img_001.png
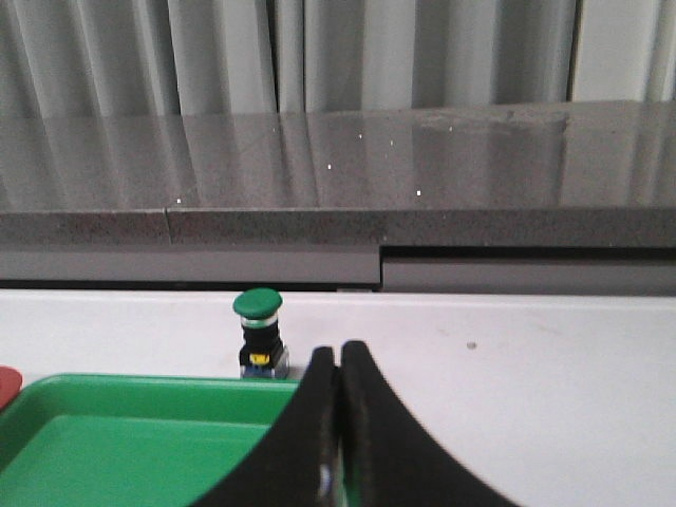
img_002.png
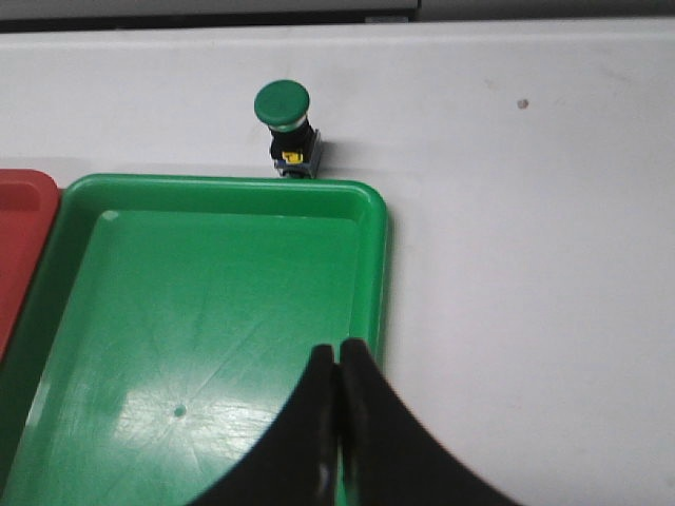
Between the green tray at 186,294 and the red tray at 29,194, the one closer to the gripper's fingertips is the green tray.
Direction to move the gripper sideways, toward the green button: left.
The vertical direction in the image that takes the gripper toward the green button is up.
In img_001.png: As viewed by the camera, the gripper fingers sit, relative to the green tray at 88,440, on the right.
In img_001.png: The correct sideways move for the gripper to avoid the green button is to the right.
